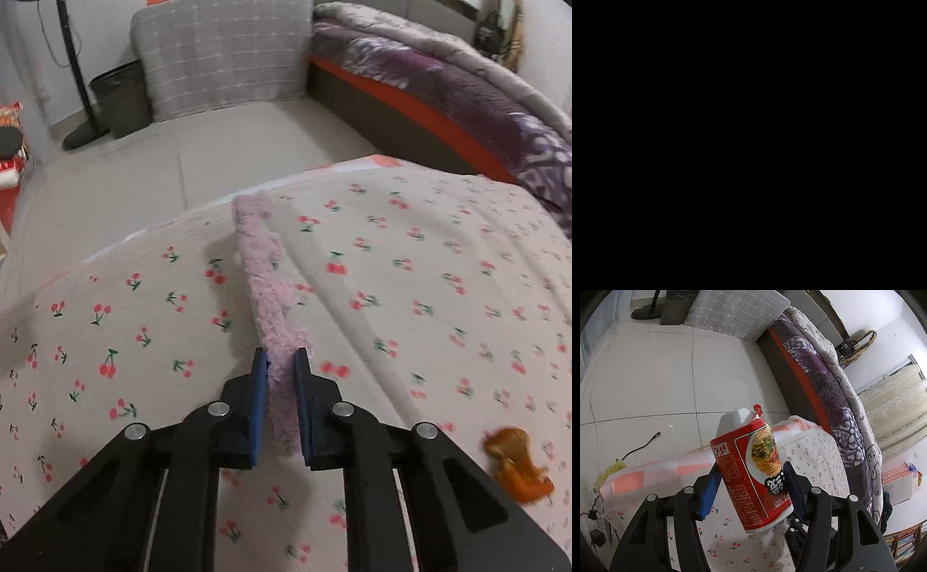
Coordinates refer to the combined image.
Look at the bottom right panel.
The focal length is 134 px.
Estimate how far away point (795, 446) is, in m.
0.339
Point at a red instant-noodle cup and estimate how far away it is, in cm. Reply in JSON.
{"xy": [753, 470], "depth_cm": 9.0}
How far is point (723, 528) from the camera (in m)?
0.171
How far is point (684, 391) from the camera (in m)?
0.509
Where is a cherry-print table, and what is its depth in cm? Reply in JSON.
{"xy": [814, 455], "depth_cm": 37.0}
